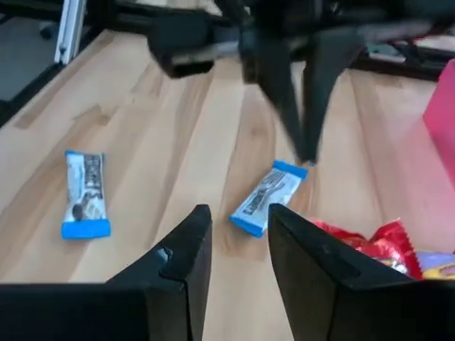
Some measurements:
- how should u move the fingers to reach the red candy packet at x=388, y=246 (side, height, depth)
- Right by 115mm / down by 76mm / forward by 94mm.
